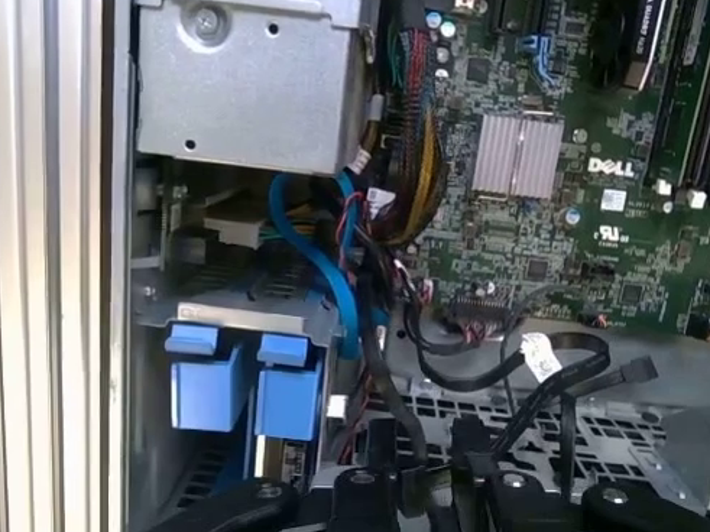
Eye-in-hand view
In the comparison between the spot at (62, 117) and the spot at (420, 94), the closer to the camera is the spot at (420, 94).
Between the spot at (156, 159) and the spot at (548, 22), the one lying at greater depth is the spot at (548, 22).
The spot at (129, 472) has a depth from the camera of 8.5 inches.
